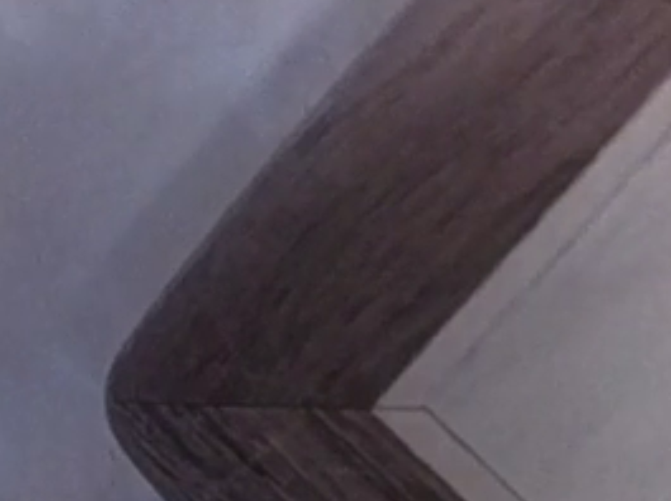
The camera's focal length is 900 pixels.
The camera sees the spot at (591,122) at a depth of 3.2 inches.
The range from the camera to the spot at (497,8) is 3.4 inches.
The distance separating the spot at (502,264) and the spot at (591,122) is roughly 0.6 inches.
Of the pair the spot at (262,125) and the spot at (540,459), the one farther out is the spot at (262,125).
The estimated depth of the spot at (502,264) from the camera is 3.2 inches.
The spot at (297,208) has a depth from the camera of 3.5 inches.
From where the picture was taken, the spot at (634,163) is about 3.1 inches away.
